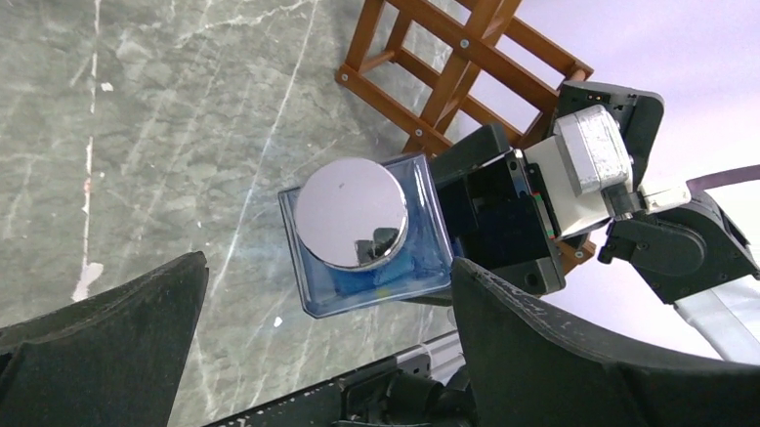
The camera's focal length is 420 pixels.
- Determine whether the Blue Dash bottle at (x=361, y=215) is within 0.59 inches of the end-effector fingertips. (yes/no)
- No.
